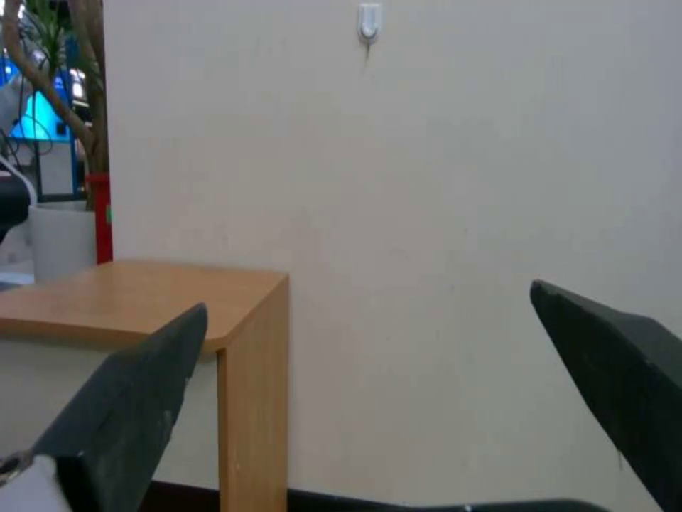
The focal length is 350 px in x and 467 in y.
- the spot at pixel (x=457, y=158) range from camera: 72 centimeters
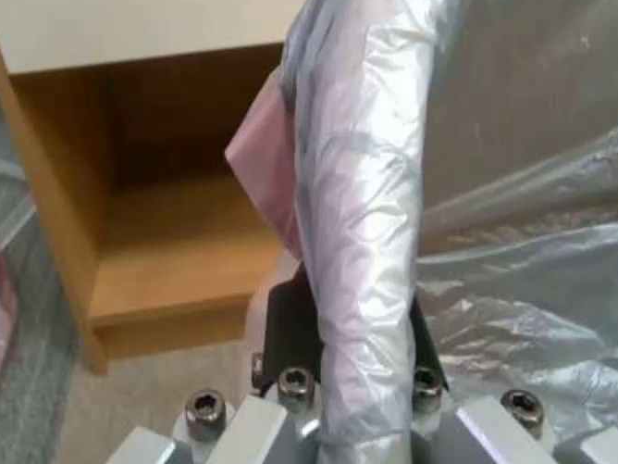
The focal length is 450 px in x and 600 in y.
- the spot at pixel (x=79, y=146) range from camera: 50 centimeters
